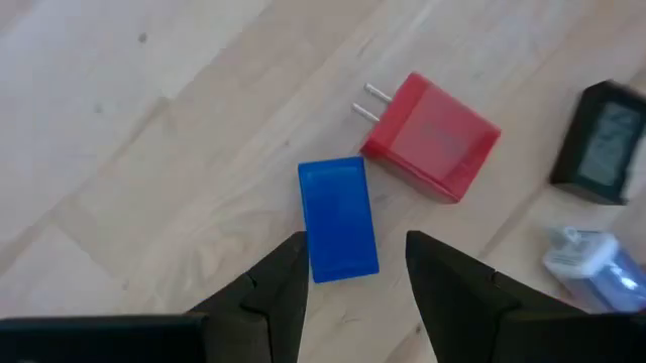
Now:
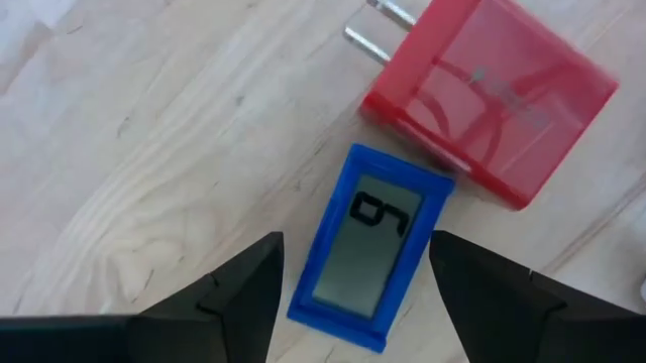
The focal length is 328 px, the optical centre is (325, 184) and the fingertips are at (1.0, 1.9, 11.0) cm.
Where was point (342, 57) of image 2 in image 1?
[349, 120]
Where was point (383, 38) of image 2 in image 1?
[373, 108]
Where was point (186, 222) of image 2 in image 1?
[248, 223]
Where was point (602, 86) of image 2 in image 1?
[492, 132]
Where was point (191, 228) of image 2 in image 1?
[252, 227]
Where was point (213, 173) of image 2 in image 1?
[268, 190]
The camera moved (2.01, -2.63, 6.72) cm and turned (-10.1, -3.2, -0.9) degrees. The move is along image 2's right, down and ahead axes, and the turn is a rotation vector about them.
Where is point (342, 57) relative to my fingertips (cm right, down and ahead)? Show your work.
Same point in image 1: (349, 120)
Lens distortion: small
Corrected for the turn = (349, 120) rotated by (10.1, 3.2, 0.9) degrees = (371, 57)
Disparity in x = 371 - 342 = 29 px
Pixels from centre = 371 - 325 = 46 px
Depth = (focal length · move right - pixels from centre · move ahead) / disparity = (328 · 2.01 - 46 · 6.72) / 29 = (659.28 - 309.12) / 29 = 350.16 / 29 = 12.1 cm
Right of the camera = (x - centre x) · depth / focal length = (342 - 325) · 12.1 / 328 = 0.6 cm
Down from the camera = (y - centre y) · depth / focal length = (57 - 184) · 12.1 / 328 = -4.7 cm
From the fingertips = (right, down, depth) - fingertips = (0.6, -4.7, 12.1) - (1.0, 1.9, 11.0) = (-0.4, -6.6, 1.1) cm
Is that point where the fingertips would close? no
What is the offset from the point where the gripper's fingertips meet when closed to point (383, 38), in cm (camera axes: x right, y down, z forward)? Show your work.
Same point in image 1: (373, 108)
Lens distortion: small
Corrected for the turn = (373, 108) rotated by (10.1, 3.2, 0.9) degrees = (397, 44)
Disparity in x = 397 - 383 = 14 px
Pixels from centre = 397 - 325 = 72 px
Depth = (focal length · move right - pixels from centre · move ahead) / disparity = (328 · 2.01 - 72 · 6.72) / 14 = (659.28 - 483.84) / 14 = 175.44 / 14 = 12.5 cm
Right of the camera = (x - centre x) · depth / focal length = (383 - 325) · 12.5 / 328 = 2.2 cm
Down from the camera = (y - centre y) · depth / focal length = (38 - 184) · 12.5 / 328 = -5.6 cm
From the fingertips = (right, down, depth) - fingertips = (2.2, -5.6, 12.5) - (1.0, 1.9, 11.0) = (1.2, -7.5, 1.5) cm
Is that point where the fingertips would close? no
